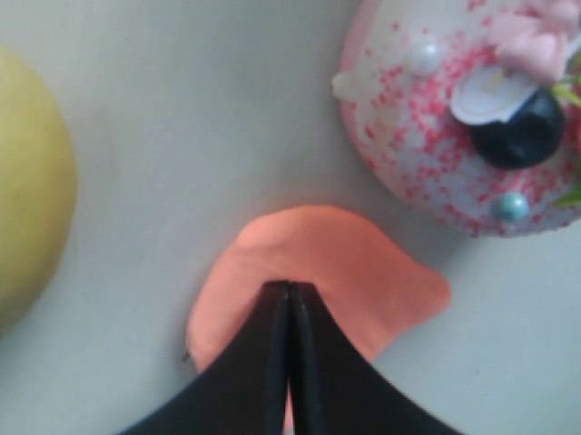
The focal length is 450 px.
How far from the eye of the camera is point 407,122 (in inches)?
3.27

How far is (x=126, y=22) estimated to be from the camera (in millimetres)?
104

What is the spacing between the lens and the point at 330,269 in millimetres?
120

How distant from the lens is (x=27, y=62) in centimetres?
10.4

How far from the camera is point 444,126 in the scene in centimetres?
8.2

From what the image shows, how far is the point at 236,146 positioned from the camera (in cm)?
11.6

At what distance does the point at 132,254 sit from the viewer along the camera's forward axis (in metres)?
0.120

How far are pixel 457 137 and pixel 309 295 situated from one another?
50 mm

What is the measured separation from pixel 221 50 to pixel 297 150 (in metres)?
0.031

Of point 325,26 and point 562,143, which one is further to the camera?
point 325,26

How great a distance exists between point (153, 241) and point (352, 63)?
0.068 meters

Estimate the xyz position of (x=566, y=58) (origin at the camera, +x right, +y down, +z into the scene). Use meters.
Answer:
(0.044, -0.022, 0.072)

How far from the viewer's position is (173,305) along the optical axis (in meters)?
0.126

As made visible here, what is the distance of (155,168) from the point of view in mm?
114

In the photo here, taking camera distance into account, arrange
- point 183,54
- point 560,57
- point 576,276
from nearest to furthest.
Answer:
point 560,57 → point 183,54 → point 576,276

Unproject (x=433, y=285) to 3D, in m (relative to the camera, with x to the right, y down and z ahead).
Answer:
(0.040, 0.024, 0.125)

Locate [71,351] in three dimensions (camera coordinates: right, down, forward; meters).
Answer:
(-0.060, 0.043, 0.125)

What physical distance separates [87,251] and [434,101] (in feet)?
0.304

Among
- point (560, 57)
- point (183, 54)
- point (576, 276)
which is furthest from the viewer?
point (576, 276)

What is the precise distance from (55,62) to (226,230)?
5.7 cm

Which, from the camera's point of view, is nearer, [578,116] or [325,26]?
[578,116]

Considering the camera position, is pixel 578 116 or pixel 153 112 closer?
pixel 578 116

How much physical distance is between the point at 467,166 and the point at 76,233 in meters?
0.095
